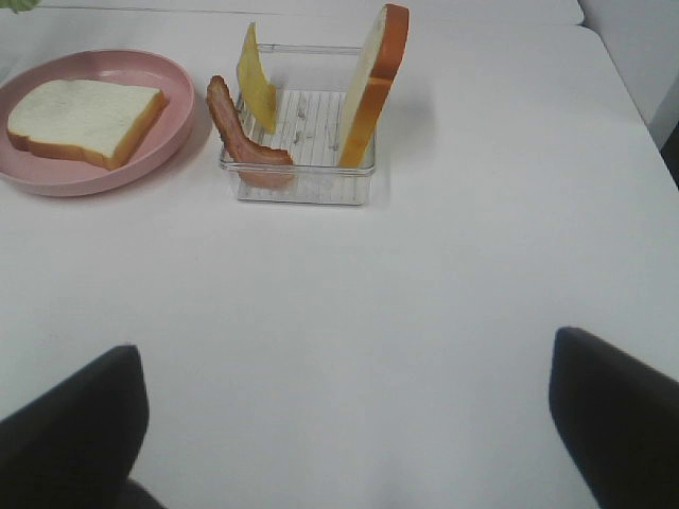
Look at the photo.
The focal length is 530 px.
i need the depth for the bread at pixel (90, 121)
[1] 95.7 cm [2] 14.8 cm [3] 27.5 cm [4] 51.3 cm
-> 4
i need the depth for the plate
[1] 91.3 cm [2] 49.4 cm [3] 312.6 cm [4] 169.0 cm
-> 2
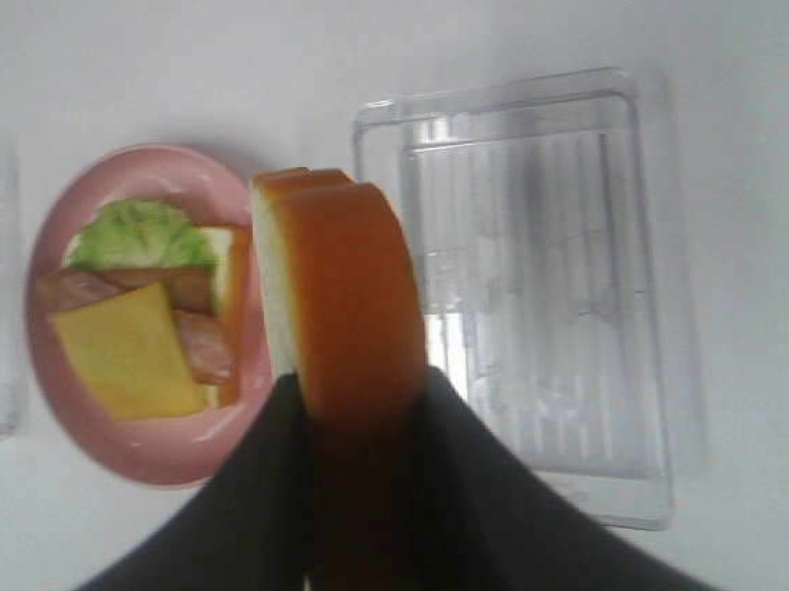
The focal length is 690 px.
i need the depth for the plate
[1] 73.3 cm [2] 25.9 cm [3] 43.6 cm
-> 3
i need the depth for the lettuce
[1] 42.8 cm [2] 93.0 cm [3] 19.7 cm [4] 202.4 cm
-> 1
